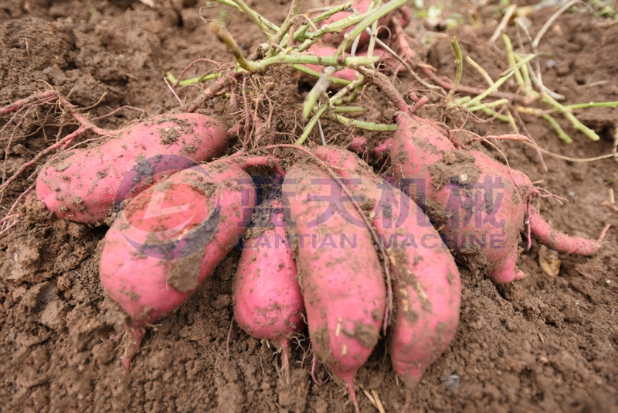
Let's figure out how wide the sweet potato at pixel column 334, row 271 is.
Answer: 5.9 centimetres
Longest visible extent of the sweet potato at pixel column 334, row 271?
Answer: 18.2 centimetres
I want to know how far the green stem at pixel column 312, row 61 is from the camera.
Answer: 33.7 centimetres
